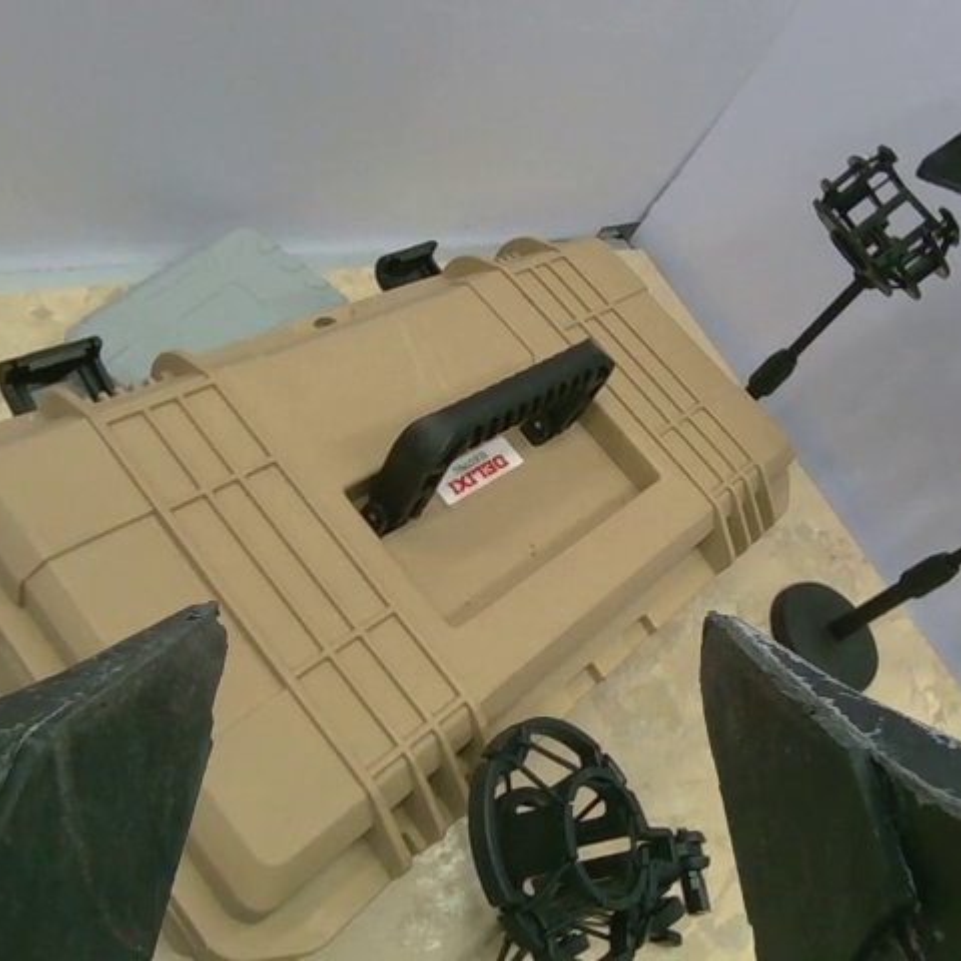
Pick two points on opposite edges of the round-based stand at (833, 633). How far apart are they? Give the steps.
True size ≈ 11.4 cm
Edge pixels: (776, 596), (878, 663)
Apparent size = √((878 - 776)² + (663 - 596)²) = 122 px
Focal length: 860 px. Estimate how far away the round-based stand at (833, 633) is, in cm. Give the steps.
Distance from the camera = focal length · true size / apparent size = 860 · 11.4 / 122 = 80.4 cm
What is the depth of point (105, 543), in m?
0.323
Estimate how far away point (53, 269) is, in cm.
64.9
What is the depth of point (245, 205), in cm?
70.9
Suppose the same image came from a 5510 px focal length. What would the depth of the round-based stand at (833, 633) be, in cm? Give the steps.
Distance from the camera = focal length · true size / apparent size = 5510 · 11.4 / 122 = 514.9 cm
